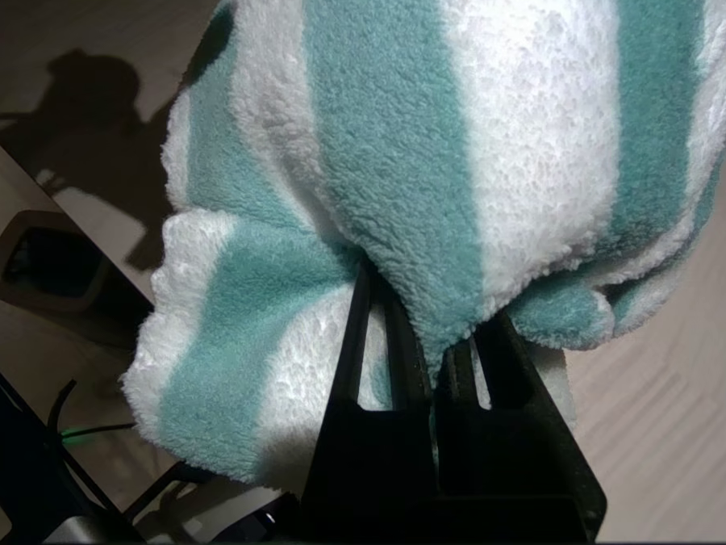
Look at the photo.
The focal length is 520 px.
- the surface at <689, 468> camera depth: 31.8 cm
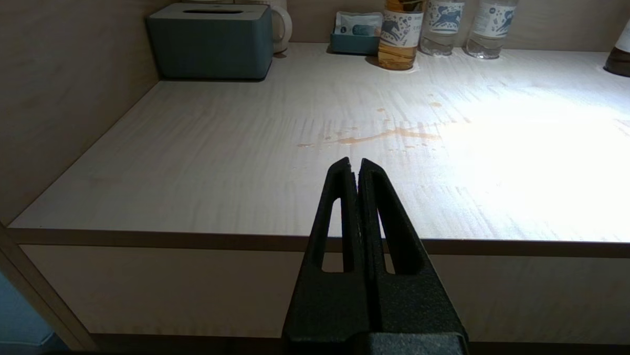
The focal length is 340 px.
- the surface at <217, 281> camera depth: 30.4 cm
